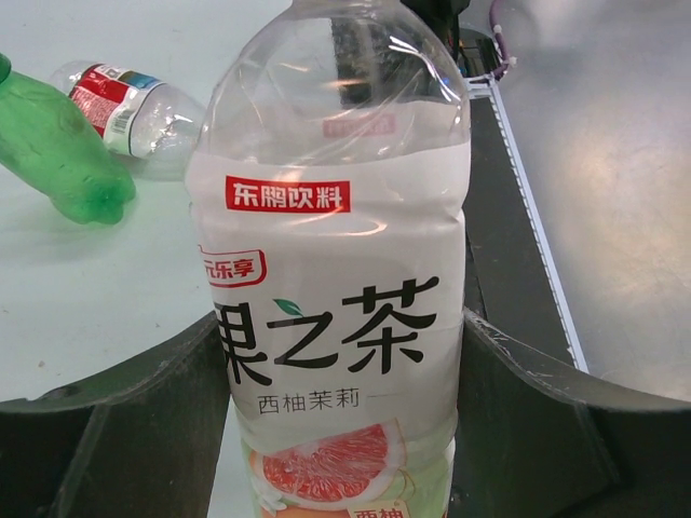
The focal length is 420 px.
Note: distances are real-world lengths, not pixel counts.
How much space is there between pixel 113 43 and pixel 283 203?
481 mm

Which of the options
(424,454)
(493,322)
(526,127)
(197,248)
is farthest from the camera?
(526,127)

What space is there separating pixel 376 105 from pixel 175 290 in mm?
284

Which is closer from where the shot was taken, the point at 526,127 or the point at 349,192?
the point at 349,192

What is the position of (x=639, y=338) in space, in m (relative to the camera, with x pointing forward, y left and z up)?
(0.325, -0.226, -0.059)

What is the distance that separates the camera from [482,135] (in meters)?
0.40

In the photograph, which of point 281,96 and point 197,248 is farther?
point 197,248

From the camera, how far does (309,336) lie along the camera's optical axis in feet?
0.35

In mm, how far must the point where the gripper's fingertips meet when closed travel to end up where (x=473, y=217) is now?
248

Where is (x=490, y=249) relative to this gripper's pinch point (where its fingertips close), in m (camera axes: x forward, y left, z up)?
(0.203, -0.120, 0.028)

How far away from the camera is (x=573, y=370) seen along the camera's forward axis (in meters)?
0.09

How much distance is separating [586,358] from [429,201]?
0.29m

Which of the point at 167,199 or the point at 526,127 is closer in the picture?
the point at 167,199

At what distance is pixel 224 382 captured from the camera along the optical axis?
12.7cm

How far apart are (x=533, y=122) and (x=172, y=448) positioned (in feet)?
1.41

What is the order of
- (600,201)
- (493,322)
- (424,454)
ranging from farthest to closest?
(600,201) → (493,322) → (424,454)

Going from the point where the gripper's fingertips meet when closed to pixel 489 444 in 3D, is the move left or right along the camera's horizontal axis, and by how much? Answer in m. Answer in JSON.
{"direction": "right", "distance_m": 0.037}

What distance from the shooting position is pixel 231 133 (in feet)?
0.33

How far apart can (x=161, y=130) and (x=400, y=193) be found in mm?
334

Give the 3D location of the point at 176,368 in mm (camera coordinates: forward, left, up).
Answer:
(92, 38, -23)

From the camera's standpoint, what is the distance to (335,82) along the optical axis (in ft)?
0.34

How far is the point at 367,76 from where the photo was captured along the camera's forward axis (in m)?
0.10

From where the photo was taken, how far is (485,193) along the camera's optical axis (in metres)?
0.38

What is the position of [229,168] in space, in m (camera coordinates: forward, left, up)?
(0.096, 0.027, 0.021)

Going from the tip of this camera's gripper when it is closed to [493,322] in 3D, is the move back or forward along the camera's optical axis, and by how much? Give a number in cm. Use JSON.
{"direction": "forward", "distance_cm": 17.8}

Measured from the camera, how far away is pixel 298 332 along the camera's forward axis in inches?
4.18

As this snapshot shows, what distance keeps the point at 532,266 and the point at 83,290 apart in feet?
1.20
